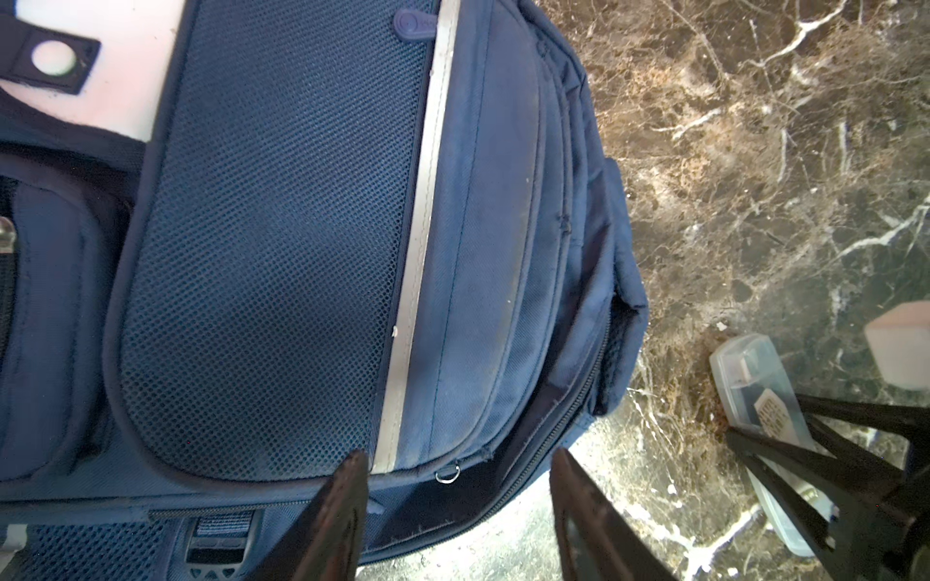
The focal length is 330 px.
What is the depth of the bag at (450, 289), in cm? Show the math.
Actual size ≈ 24.7 cm
Opposite edges: (94, 289), (643, 289)
Apparent size = 643 − 94 = 549 px
Distance = focal length × actual size ÷ apparent size = 330 × 24.7 ÷ 549 = 14.8 cm
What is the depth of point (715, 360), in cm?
23.4
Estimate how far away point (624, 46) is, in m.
0.26
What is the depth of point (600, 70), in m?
0.25
